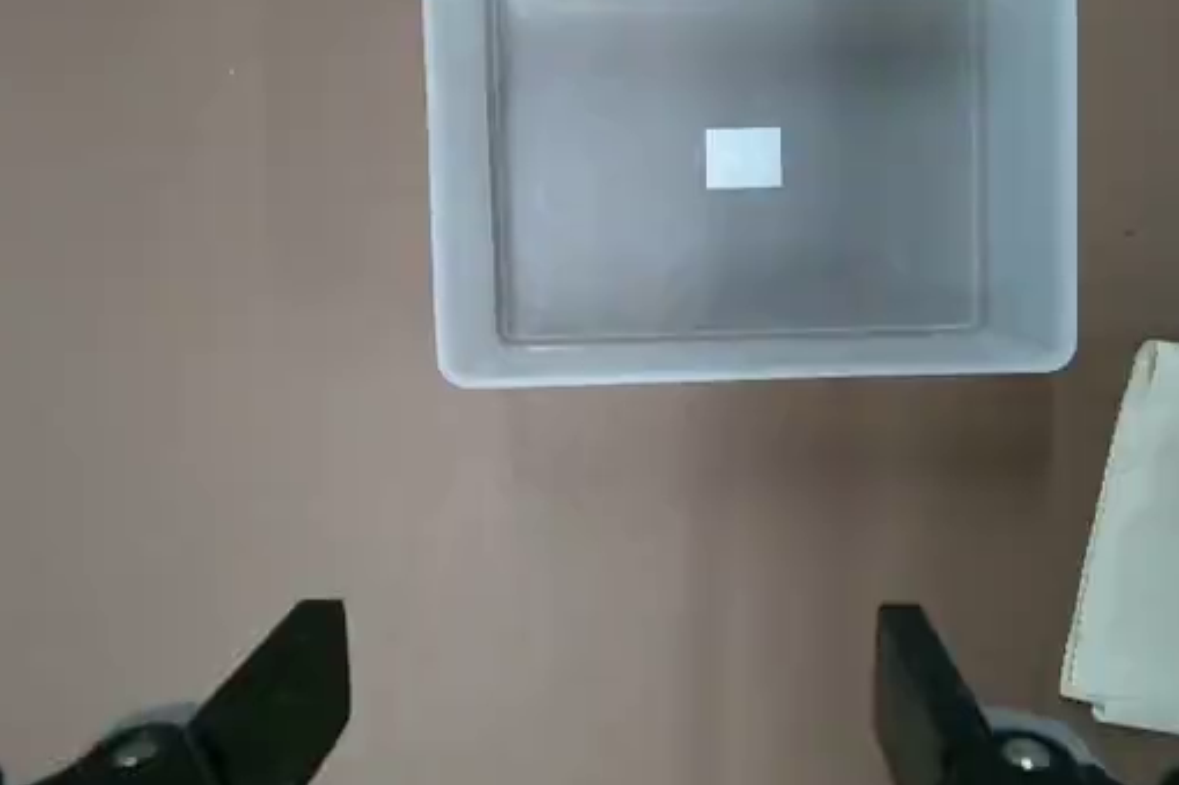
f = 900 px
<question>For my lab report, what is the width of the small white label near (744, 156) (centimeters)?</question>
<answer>approx. 4.4 cm</answer>
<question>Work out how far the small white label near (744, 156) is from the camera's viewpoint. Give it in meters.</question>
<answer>approx. 0.548 m</answer>
